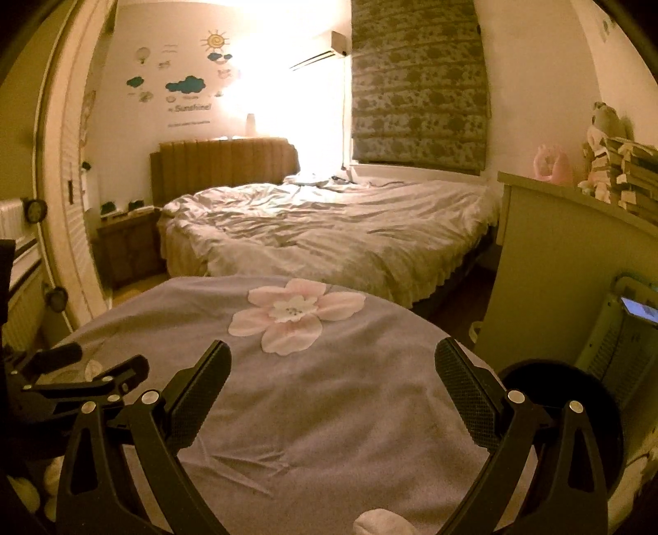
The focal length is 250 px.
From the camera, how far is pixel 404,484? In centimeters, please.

around 12.1 cm

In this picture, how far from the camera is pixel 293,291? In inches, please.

around 14.5 in

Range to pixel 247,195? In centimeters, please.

around 207.9 cm

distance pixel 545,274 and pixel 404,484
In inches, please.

around 23.6 in

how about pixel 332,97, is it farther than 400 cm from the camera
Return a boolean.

false

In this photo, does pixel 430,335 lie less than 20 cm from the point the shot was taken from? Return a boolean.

false

